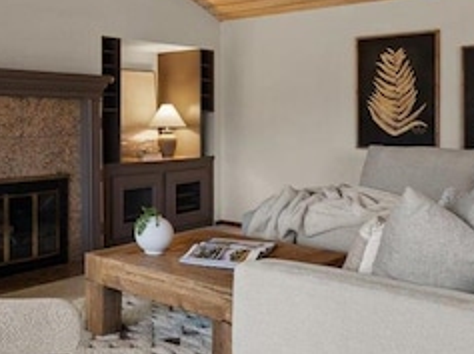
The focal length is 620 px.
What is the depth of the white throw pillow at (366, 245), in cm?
220.1
